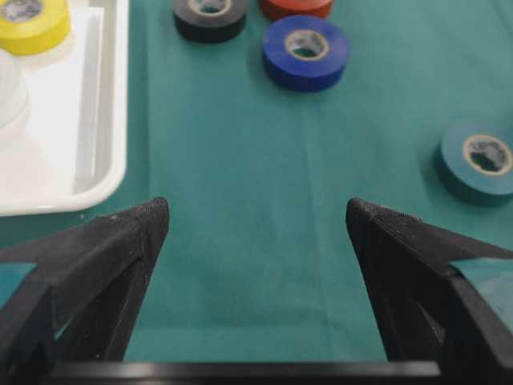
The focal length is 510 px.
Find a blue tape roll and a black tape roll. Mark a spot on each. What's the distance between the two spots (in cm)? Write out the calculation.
Blue tape roll: at (307, 51), depth: about 45.6 cm
Black tape roll: at (202, 20), depth: about 44.4 cm
Gap in the image plane: about 9.6 cm
Depth gap = 45.6 - 44.4 = 1.2 cm
Total distance = sqrt(gap in the image plane^2 + depth gap^2) = sqrt(9.6^2 + 1.2^2) = 9.7 cm
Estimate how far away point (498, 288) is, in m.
0.09
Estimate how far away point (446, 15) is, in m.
0.50
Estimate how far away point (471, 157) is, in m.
0.40
